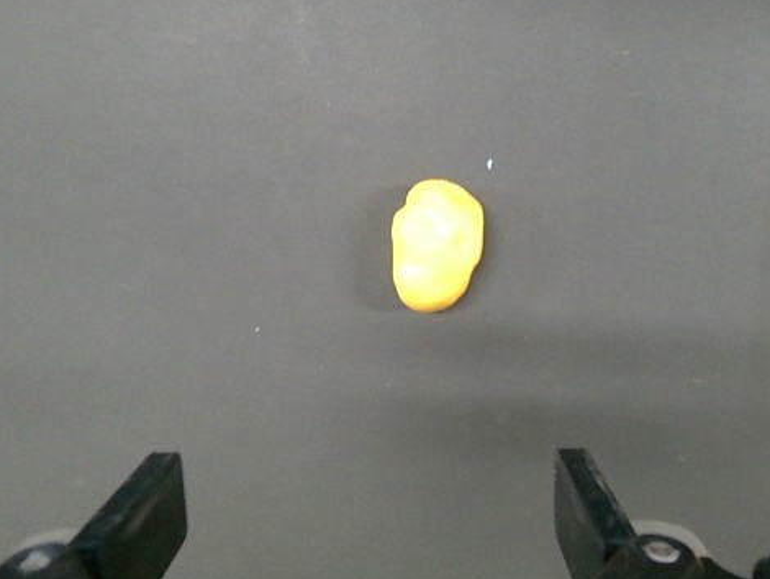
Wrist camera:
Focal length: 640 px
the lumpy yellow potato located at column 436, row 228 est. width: 61 millimetres
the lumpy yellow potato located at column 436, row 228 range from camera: 429 millimetres
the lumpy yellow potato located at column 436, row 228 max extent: 92 millimetres
